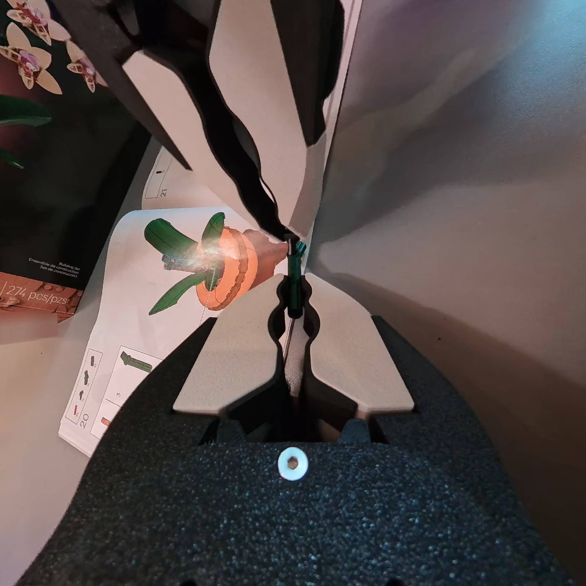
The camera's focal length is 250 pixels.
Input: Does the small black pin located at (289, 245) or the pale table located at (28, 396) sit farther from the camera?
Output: Looks like the pale table.
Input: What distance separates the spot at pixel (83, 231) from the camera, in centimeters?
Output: 22.4 cm, roughly.
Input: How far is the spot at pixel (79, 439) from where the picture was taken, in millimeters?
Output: Looks like 185 mm.
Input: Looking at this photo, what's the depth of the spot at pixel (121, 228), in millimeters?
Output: Maybe 211 mm.
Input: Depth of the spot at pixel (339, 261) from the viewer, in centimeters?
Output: The spot at pixel (339, 261) sits about 14.3 cm away.
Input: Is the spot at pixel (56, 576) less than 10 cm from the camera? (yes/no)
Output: yes
